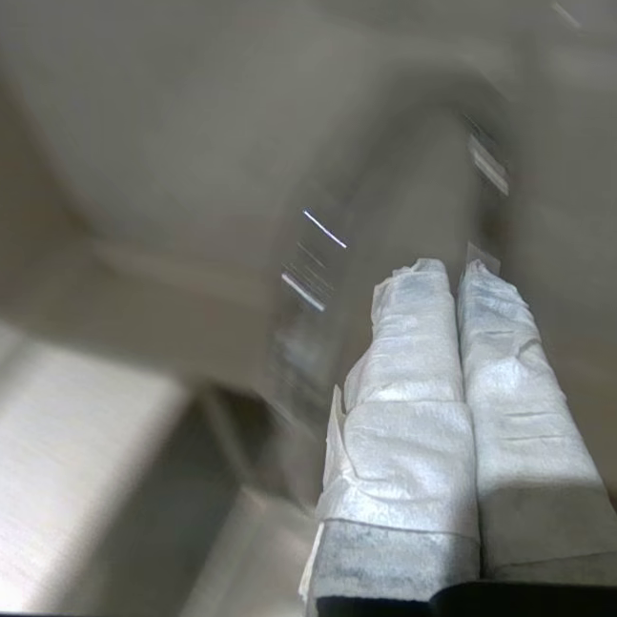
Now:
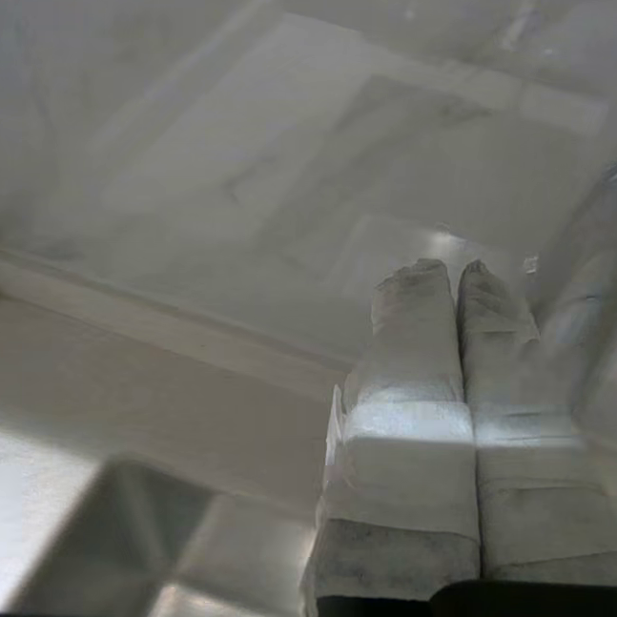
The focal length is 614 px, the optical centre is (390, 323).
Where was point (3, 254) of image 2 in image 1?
[111, 241]
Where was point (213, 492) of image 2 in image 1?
[273, 406]
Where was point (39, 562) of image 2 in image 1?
[150, 456]
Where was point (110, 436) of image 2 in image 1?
[195, 369]
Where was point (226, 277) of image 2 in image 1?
[271, 239]
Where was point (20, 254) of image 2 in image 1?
[123, 240]
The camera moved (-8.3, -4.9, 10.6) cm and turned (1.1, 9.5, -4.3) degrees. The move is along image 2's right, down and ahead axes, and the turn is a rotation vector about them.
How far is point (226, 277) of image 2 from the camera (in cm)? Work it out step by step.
Same point in image 1: (271, 239)
Lens distortion: small
Without the rotation = (271, 239) rotated by (-1.1, -9.5, 4.3) degrees = (168, 234)
Shift in x = 168 - 226 = -58 px
Pixels from centre = 168 - 390 = -222 px
Depth = (focal length * move right - pixels from centre * move ahead) / shift = (614 * (-8.3) - (-222) * 10.6) / (-58) = (-5096.2 - (-2353.2)) / (-58) = -2743 / (-58) = 47.3 cm
